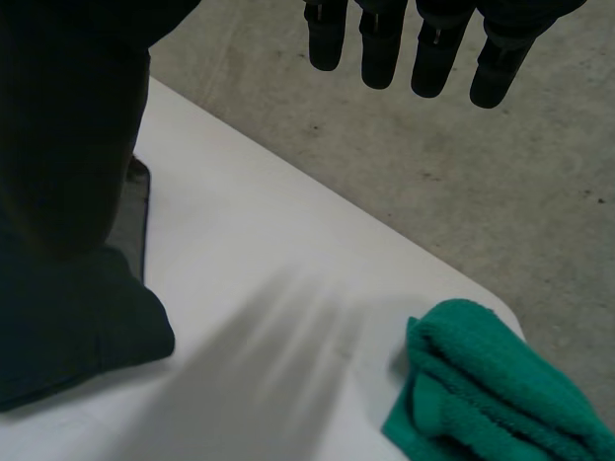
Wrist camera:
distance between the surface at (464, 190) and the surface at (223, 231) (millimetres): 416
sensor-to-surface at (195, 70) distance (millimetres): 697
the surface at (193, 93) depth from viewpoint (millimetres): 711
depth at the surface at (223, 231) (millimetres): 383
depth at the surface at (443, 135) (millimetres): 608
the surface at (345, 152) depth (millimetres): 661
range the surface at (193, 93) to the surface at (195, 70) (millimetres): 40
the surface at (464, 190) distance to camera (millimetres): 622
